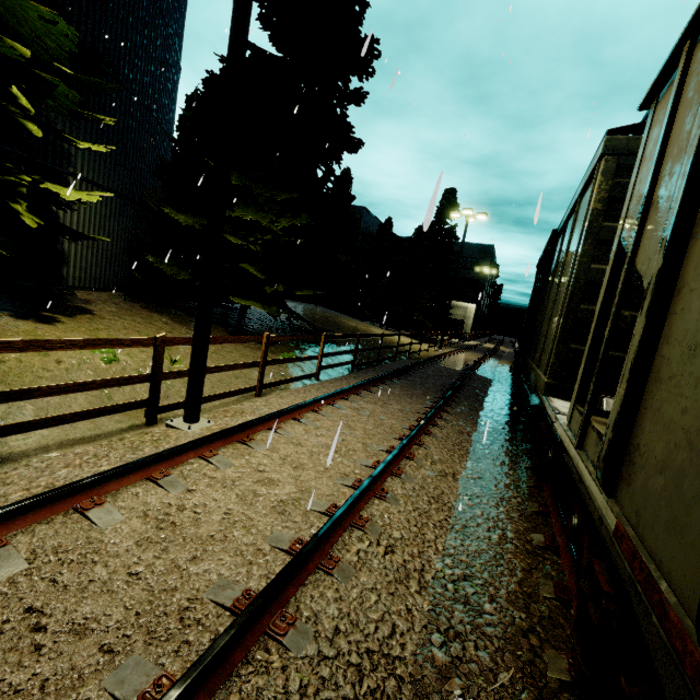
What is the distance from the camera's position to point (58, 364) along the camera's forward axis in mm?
5609

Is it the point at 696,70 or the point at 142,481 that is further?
the point at 142,481

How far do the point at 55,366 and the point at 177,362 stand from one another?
7.29 feet

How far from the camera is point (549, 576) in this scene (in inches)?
132

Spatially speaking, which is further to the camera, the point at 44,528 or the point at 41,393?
the point at 41,393

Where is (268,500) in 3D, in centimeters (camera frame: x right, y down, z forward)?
(-88, 162, 378)

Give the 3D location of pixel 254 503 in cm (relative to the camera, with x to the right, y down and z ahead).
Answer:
(-101, 161, 368)

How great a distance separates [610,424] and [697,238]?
98cm

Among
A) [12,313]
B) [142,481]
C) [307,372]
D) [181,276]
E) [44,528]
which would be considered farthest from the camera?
[181,276]

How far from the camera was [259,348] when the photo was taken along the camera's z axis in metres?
10.7

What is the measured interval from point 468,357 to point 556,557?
866 inches

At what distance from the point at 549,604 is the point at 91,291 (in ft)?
41.9

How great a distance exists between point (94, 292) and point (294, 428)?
8.78 meters

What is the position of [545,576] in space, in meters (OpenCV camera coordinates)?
(1.87, 2.17, 3.35)

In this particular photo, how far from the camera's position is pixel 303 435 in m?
5.68

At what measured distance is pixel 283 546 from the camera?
308 centimetres

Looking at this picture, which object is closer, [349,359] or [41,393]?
[41,393]

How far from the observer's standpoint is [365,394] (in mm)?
9047

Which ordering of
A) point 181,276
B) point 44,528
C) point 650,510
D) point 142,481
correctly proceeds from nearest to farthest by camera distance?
point 650,510
point 44,528
point 142,481
point 181,276

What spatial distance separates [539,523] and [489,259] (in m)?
57.3

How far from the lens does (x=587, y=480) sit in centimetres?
231

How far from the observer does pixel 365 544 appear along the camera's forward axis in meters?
3.35

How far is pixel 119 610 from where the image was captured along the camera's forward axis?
90.3 inches
